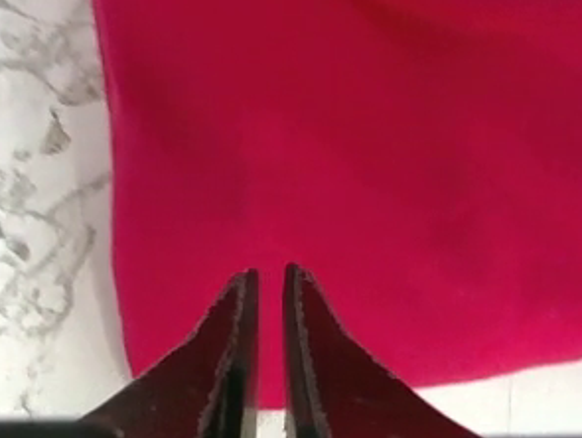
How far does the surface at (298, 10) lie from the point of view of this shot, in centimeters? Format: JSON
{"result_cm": 19.1}
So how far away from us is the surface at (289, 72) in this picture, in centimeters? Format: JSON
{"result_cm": 19.6}
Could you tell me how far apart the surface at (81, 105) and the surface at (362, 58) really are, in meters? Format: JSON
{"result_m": 0.072}
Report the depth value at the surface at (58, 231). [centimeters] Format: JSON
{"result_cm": 20.2}
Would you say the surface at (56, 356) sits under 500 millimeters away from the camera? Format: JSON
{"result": true}
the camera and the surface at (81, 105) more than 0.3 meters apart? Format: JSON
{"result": false}
